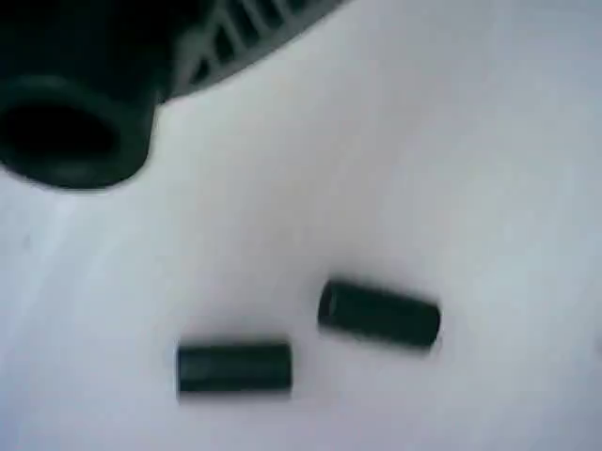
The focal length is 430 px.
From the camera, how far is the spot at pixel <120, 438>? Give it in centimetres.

24.6 centimetres

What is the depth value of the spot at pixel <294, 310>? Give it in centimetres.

27.8 centimetres

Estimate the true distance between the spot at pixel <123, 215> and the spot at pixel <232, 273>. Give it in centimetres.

8.8 centimetres

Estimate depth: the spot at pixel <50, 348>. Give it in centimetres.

26.4 centimetres

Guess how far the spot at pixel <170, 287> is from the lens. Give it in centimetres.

28.0 centimetres

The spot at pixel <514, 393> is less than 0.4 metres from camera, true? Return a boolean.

true

